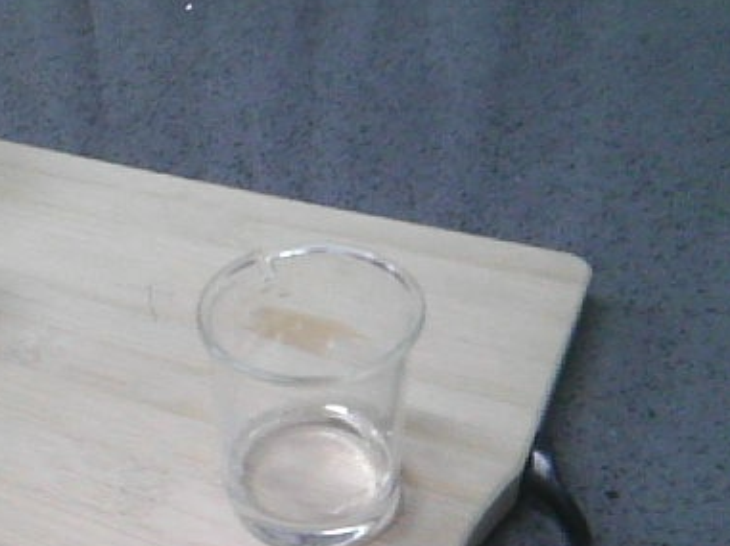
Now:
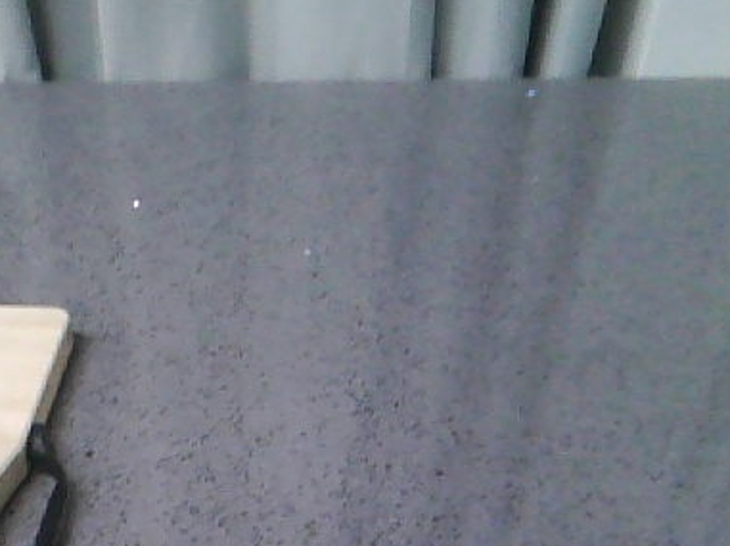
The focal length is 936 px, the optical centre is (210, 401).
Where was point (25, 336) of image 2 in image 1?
[526, 290]
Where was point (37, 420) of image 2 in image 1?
[539, 425]
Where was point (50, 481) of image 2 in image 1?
[552, 528]
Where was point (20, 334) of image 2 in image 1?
[517, 286]
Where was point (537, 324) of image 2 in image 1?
out of view
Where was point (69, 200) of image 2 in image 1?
[565, 103]
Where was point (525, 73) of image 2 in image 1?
out of view
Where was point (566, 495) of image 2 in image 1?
out of view
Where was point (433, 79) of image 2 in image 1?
out of view
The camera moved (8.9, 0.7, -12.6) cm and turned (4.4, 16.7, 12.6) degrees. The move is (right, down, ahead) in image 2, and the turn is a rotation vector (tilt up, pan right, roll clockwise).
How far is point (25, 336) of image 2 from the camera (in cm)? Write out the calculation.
In image 1: (526, 290)
Lens distortion: small
Corrected for the turn = (526, 290) rotated by (-4.4, -16.7, -12.6) degrees = (221, 333)
Disparity in x = 221 - 25 = 196 px
Pixels from centre = 221 - 210 = 11 px
Depth = (focal length * move right - pixels from centre * move ahead) / disparity = (936 * 8.9 - 11 * (-12.6)) / 196 = (8330.4 - (-138.6)) / 196 = 8469 / 196 = 43.2 cm
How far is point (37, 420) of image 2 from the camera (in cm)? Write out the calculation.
In image 1: (539, 425)
Lens distortion: small
Corrected for the turn = (539, 425) rotated by (-4.4, -16.7, -12.6) degrees = (261, 454)
Disparity in x = 261 - 37 = 224 px
Pixels from centre = 261 - 210 = 51 px
Depth = (focal length * move right - pixels from centre * move ahead) / disparity = (936 * 8.9 - 51 * (-12.6)) / 224 = (8330.4 - (-642.6)) / 224 = 8973 / 224 = 40.1 cm
